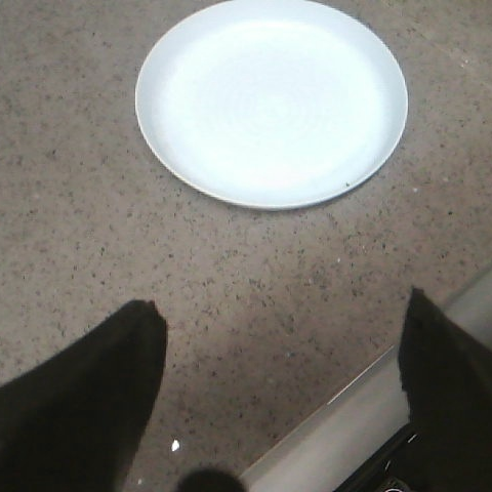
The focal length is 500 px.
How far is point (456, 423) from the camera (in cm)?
8.9
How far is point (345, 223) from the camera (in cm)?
32.2
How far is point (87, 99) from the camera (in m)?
0.36
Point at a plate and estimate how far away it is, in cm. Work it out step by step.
Position in the image: (273, 101)
Edge pixels: (135, 104), (407, 104)
Apparent span = 407 − 135 = 272 px
True span ≈ 18.2 cm
Distance = focal length × true span / apparent span = 500 × 18.2 / 272 = 33.5 cm
